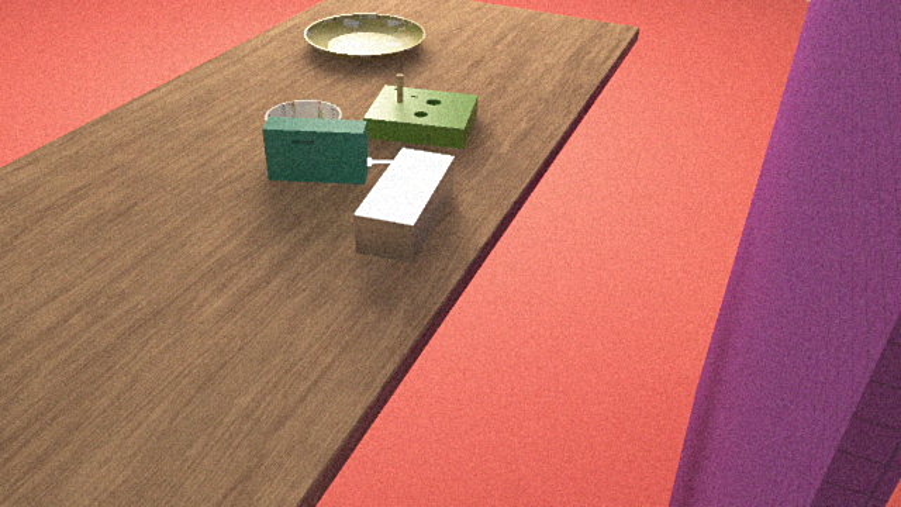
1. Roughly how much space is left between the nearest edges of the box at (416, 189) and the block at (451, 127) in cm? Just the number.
11.9
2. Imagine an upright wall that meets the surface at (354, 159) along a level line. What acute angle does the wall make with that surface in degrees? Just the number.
0
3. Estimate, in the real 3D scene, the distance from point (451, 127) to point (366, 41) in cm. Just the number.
45.6
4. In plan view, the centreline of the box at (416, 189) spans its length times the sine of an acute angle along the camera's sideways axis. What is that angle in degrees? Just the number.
15
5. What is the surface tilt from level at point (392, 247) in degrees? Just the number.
90
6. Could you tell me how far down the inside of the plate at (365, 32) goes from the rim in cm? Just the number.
2.4
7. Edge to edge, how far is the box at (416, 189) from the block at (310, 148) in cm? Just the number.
4.7
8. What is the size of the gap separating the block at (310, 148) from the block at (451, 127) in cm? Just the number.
9.7
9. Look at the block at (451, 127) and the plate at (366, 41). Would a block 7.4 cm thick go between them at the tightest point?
Yes
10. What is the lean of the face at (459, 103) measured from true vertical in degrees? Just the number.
90
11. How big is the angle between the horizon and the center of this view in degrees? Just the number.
35
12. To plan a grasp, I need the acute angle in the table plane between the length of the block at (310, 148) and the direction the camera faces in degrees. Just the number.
89
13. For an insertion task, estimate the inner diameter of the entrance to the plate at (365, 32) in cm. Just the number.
22.0
